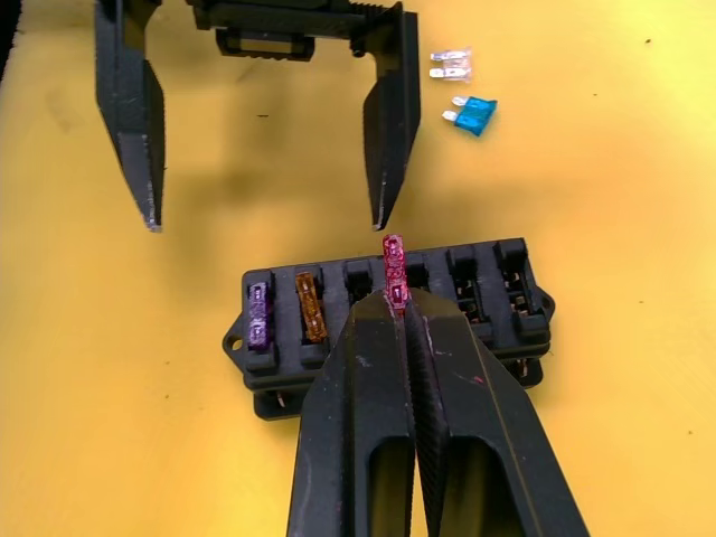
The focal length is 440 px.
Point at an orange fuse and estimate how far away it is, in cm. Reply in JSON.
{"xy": [317, 332], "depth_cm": 12.3}
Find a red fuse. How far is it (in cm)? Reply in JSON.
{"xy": [394, 256], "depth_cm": 11.2}
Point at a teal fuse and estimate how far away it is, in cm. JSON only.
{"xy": [473, 118], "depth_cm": 18.3}
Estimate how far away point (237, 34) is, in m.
0.163
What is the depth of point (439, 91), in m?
0.198
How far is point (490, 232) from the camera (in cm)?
16.9
